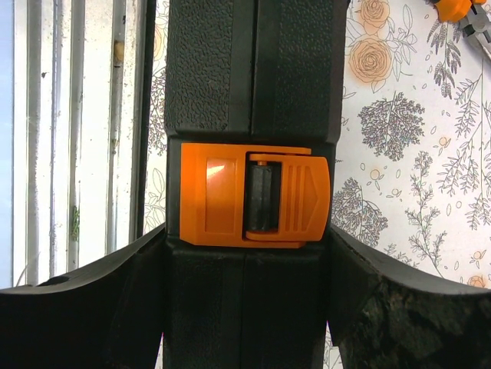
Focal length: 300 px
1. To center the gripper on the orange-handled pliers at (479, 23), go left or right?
Right
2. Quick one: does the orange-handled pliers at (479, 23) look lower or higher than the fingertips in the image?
Higher
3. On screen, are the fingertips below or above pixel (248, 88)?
Below
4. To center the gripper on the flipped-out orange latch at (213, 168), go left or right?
Left
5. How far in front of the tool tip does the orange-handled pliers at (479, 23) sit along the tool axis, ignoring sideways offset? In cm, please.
About 18.5 cm
